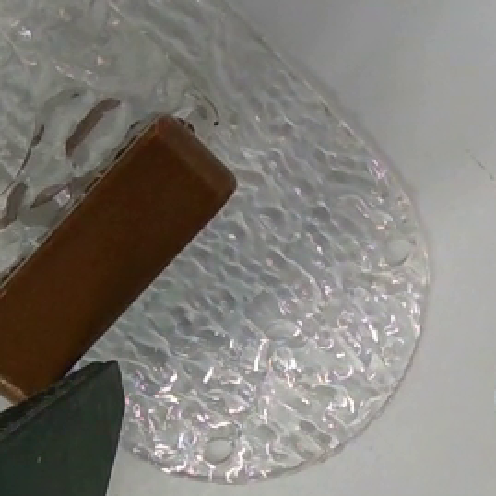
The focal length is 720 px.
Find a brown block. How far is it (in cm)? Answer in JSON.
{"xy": [165, 187], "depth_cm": 14.4}
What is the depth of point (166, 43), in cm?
19.7
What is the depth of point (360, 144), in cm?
21.8
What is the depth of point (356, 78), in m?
0.214
